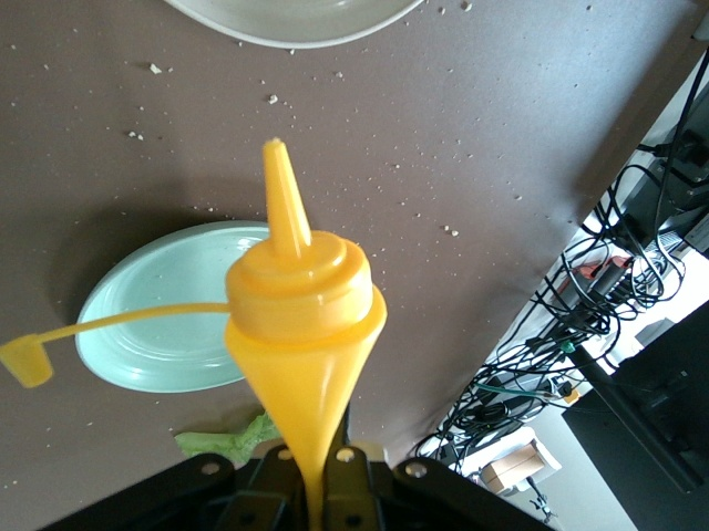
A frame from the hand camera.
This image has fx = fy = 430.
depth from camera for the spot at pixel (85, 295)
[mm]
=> 294 millimetres
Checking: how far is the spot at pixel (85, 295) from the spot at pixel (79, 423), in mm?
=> 182 millimetres
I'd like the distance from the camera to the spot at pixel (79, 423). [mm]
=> 401 millimetres
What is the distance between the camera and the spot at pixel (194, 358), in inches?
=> 15.3 inches
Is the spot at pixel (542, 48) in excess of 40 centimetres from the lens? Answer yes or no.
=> no
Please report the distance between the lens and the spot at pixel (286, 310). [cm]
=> 10.6 centimetres
